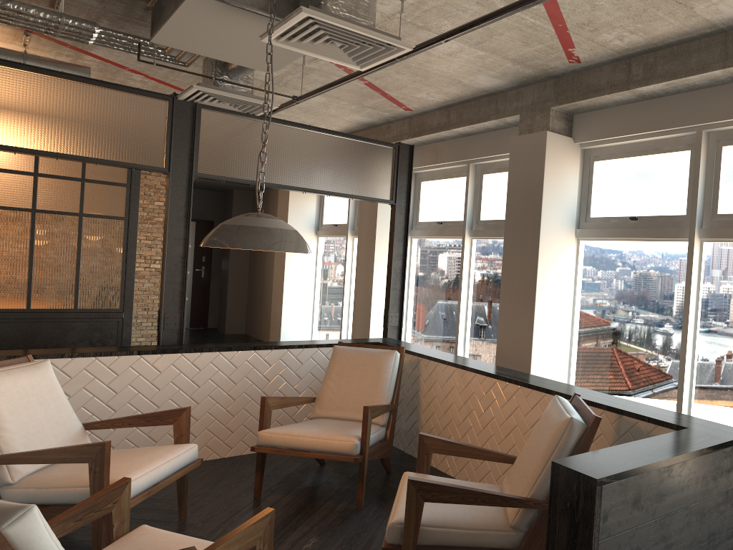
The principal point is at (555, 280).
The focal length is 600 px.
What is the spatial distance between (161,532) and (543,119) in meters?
3.75

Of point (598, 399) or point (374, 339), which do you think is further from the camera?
point (374, 339)

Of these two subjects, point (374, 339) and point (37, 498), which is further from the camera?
point (374, 339)

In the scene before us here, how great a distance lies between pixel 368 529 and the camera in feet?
11.2

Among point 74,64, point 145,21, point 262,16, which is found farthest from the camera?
point 74,64

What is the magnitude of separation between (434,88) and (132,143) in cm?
237

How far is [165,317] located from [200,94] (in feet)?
5.83

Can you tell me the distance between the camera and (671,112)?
4301mm

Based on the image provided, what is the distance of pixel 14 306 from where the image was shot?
4929mm

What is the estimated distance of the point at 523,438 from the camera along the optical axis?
381 cm

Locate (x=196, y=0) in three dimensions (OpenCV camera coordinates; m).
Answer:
(-1.91, -1.49, 3.16)

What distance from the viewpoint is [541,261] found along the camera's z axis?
15.8ft

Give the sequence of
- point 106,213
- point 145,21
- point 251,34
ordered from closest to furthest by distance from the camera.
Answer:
point 251,34 < point 145,21 < point 106,213

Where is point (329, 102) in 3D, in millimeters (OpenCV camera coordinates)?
(-2295, -1806, 6038)

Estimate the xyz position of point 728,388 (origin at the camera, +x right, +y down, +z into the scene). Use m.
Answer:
(1.19, 0.74, 4.08)

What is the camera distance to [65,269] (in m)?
5.14

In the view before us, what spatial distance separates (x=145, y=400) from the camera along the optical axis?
407 centimetres

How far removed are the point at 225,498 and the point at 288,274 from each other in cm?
569

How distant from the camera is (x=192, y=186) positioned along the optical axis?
4808mm

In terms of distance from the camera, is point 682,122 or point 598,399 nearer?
point 598,399

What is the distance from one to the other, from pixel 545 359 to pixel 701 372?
1.31 metres

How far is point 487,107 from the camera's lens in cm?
546

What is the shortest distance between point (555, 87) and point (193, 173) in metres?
3.00
